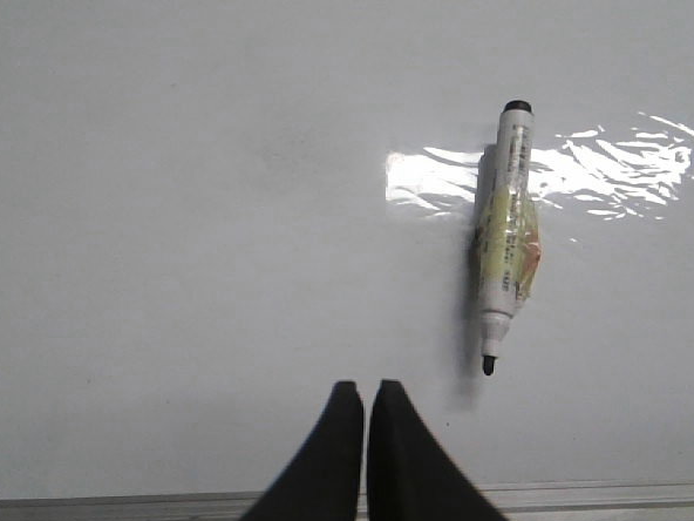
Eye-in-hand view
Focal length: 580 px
1. how far the whiteboard @ column 169, row 236 from gripper fingers
Give it in centimeters. Leave out the unit.
18.0
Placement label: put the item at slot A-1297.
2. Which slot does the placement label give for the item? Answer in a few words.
Slot A-1297
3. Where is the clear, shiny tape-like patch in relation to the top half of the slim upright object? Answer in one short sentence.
The shiny patch is next to the slim object's upper half.
4. Tell me whether the marker @ column 505, row 236 sits left of the fingers.
nope
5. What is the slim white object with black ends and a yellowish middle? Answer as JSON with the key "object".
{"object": "marker"}
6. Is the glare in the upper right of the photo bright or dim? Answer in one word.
Bright
